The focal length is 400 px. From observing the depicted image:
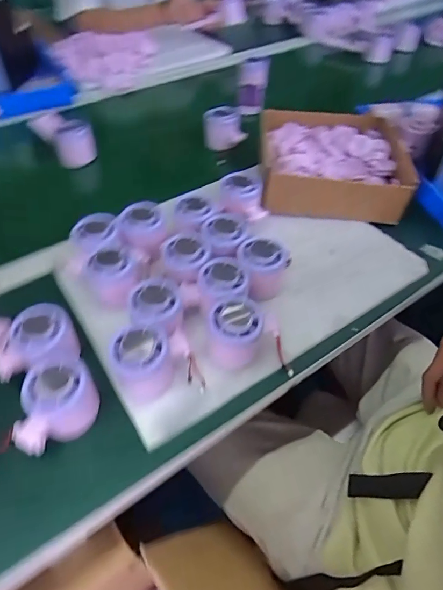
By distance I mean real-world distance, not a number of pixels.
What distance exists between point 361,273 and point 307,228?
0.100 meters

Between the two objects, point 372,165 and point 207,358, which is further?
point 372,165

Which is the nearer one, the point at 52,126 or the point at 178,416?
the point at 178,416

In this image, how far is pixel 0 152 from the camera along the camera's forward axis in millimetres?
790

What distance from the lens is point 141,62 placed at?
900 mm

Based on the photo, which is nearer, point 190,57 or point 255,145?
point 255,145

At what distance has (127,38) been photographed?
3.067 ft

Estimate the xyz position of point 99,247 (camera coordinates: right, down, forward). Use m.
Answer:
(-0.139, -0.054, 0.448)

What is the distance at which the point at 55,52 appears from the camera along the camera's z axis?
91.0 cm

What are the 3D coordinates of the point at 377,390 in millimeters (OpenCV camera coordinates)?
(233, 143, 591)

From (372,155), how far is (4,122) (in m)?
0.668

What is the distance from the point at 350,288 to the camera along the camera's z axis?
48.6cm

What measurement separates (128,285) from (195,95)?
795 millimetres

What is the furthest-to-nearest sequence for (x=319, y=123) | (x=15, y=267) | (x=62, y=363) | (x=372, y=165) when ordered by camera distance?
(x=319, y=123)
(x=372, y=165)
(x=15, y=267)
(x=62, y=363)

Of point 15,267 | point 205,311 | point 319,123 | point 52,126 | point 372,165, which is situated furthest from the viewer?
point 52,126

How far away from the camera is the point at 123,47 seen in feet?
2.960

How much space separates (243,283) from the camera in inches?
16.45

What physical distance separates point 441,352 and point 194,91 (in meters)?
0.882

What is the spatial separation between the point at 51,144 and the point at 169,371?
513 mm

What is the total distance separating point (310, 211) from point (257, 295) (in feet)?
0.544

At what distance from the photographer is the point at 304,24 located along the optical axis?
107.6cm

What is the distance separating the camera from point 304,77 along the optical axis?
102.2cm

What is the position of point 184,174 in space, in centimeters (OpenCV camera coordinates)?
(-8.8, -28.4, 92.9)
